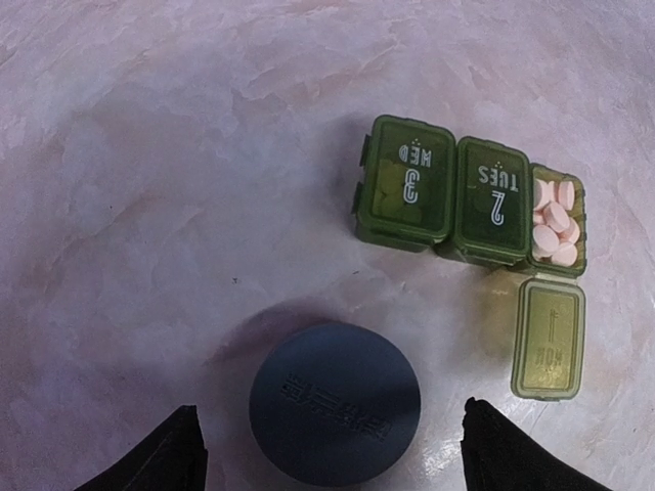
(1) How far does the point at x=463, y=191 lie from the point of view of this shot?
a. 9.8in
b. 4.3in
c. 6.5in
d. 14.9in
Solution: b
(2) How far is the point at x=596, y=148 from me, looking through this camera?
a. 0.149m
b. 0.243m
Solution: a
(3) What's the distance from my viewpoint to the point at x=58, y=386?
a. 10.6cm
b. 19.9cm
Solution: a
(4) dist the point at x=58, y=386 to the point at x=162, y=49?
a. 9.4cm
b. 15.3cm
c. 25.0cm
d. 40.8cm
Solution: b
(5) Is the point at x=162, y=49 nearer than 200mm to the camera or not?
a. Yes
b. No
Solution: a
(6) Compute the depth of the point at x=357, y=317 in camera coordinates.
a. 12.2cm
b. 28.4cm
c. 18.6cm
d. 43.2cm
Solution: a
